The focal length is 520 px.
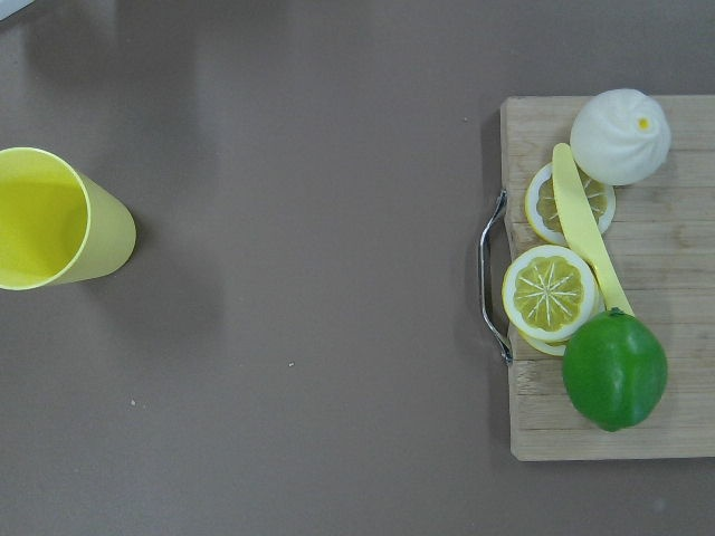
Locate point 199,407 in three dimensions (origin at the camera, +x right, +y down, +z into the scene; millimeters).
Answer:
(-107, 92, 351)

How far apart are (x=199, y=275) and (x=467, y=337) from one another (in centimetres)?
18.8

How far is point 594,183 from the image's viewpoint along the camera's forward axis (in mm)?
340

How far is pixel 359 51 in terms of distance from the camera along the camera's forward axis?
366 millimetres

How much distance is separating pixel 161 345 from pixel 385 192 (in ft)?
0.609

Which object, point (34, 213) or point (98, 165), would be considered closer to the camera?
point (34, 213)

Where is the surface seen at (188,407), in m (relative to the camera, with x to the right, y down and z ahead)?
(-0.115, 0.092, 0.351)

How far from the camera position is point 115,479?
347 millimetres

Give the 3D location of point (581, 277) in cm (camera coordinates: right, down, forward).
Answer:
(13.9, 0.4, 32.4)

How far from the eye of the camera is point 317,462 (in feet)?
1.142

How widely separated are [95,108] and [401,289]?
0.815ft

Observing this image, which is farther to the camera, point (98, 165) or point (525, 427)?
point (98, 165)

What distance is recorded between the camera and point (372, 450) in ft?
1.144

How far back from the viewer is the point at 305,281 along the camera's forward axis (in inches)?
14.01

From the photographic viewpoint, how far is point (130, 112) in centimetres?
36.3

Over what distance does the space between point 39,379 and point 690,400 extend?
1.420 ft

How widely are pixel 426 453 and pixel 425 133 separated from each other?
8.63 inches

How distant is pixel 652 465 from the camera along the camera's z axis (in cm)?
34.7

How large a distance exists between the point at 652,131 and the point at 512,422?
199mm

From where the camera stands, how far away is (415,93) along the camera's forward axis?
364 millimetres
